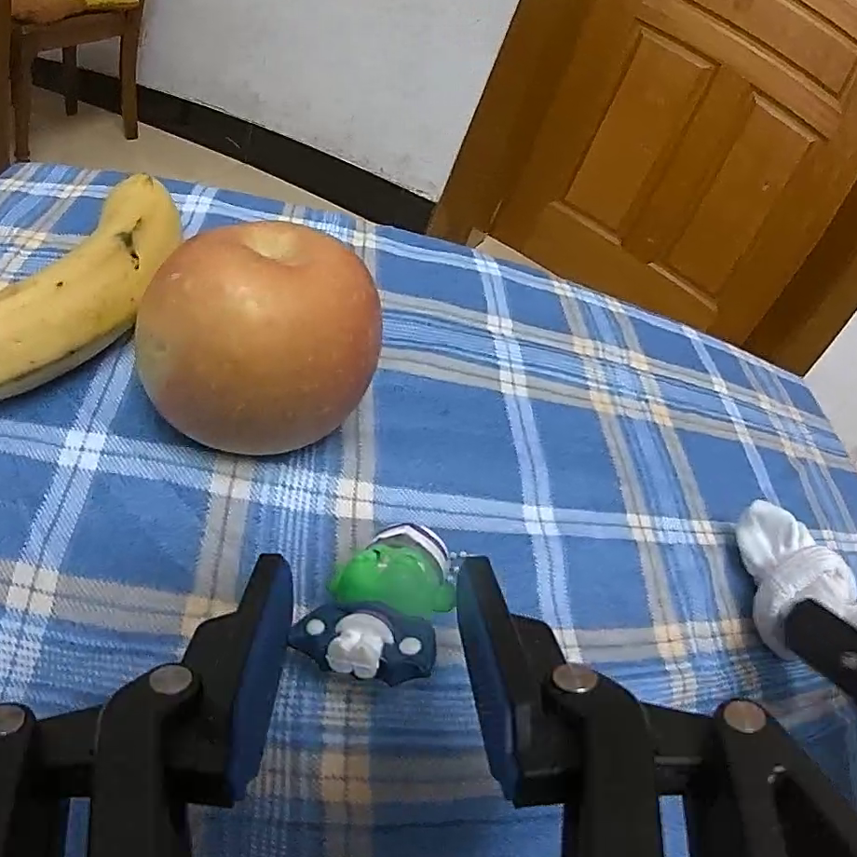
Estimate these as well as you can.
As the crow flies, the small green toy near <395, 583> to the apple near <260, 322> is 6.8 cm.
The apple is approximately 6.7 cm in width.
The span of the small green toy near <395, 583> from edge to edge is 2.6 cm.
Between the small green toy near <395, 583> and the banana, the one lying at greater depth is the banana.
